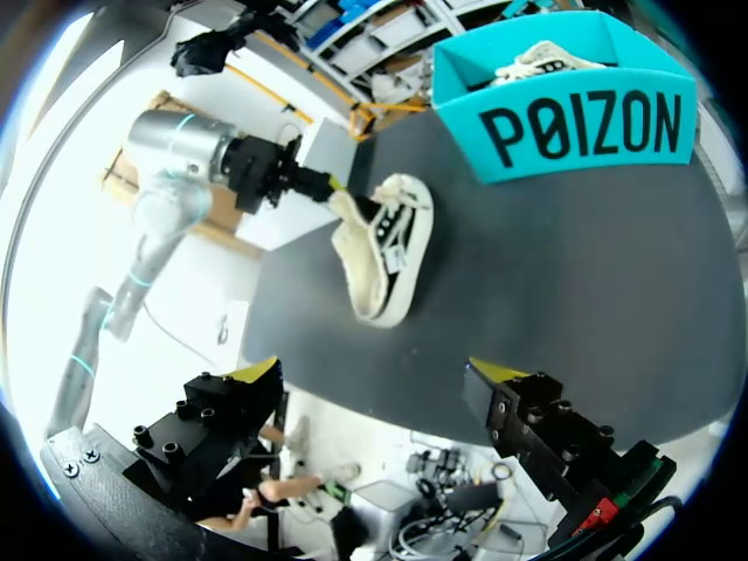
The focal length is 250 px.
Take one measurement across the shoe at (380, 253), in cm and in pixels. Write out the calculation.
Physical span ≈ 12.8 cm
Endpoints: (343, 265), (428, 240)
Span in pixels = √((428 − 343)² + (265 − 240)²) = 89 px
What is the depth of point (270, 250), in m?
0.81
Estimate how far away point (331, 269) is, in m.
0.53
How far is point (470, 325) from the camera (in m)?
0.29
